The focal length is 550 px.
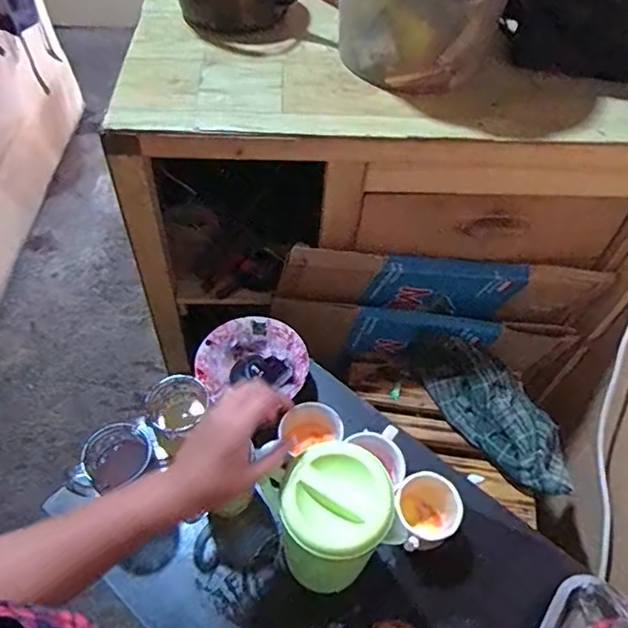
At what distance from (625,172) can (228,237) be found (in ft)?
2.124

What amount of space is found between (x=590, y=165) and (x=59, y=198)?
203.0 cm

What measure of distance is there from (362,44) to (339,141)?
6.24 inches

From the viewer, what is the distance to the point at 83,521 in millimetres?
451

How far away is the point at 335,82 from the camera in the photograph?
0.777 metres

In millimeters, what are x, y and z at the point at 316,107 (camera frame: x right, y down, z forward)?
(4, -278, 745)

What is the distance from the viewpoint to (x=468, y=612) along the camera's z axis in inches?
25.39

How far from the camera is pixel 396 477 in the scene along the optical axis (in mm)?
677

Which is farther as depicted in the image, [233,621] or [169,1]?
[169,1]

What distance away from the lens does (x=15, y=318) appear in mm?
1914

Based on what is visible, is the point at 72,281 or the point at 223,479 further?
the point at 72,281

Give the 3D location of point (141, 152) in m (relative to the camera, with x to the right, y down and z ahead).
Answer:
(-0.223, -0.208, 0.712)

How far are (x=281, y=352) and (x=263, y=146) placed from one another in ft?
0.970

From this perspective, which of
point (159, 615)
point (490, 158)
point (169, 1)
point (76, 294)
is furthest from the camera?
point (76, 294)

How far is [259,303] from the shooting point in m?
0.965

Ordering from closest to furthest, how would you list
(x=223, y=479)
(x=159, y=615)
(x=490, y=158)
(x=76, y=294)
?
(x=223, y=479), (x=159, y=615), (x=490, y=158), (x=76, y=294)

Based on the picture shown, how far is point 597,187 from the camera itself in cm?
78.0

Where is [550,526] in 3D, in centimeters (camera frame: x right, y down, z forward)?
(47.8, 43.0, 111.7)

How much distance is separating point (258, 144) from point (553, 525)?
93.6 cm

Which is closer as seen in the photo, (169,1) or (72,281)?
(169,1)

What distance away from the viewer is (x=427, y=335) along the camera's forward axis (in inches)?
37.66

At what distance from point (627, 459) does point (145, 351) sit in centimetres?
143.0

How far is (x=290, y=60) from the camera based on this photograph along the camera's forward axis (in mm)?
805
